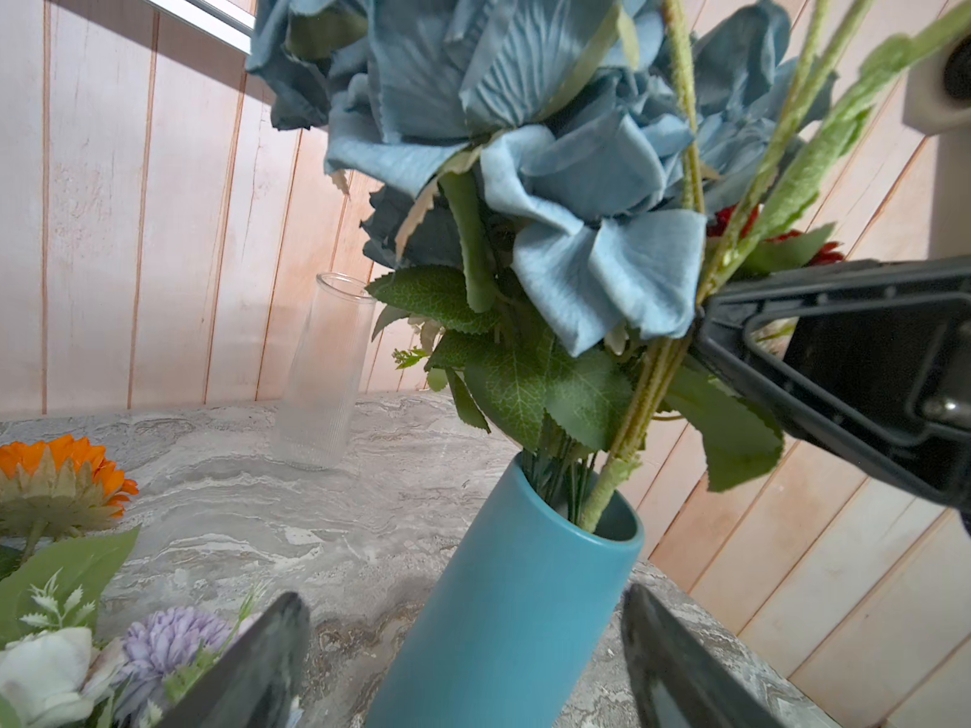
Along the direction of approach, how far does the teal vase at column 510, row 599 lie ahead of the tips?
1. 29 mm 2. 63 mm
2
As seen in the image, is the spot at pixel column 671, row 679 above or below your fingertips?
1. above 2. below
2
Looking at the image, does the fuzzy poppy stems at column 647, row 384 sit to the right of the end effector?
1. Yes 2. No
1
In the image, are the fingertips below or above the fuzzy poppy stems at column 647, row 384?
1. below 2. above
1
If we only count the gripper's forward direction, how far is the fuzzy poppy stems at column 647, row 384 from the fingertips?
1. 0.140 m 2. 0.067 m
2
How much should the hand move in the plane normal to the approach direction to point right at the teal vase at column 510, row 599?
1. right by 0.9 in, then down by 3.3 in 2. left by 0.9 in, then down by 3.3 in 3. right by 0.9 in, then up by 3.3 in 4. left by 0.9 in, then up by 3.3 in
1
